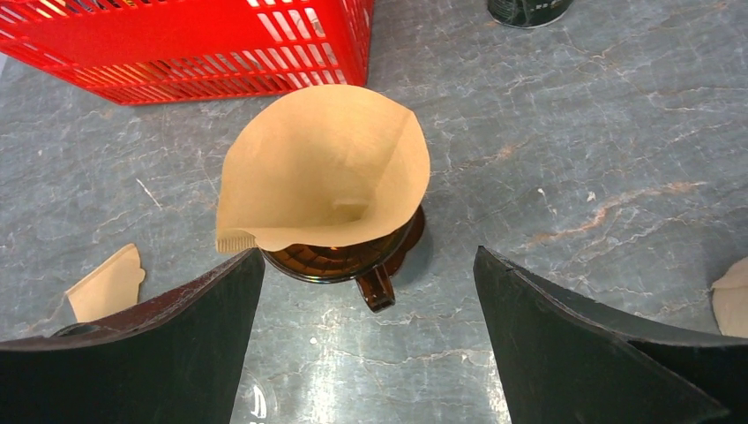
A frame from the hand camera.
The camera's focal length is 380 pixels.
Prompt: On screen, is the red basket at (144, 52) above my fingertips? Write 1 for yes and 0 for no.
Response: 1

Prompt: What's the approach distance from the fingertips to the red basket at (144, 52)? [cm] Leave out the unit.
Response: 31.1

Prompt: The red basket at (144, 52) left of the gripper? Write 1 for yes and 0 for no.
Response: 1

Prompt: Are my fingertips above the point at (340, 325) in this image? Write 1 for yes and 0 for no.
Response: 1

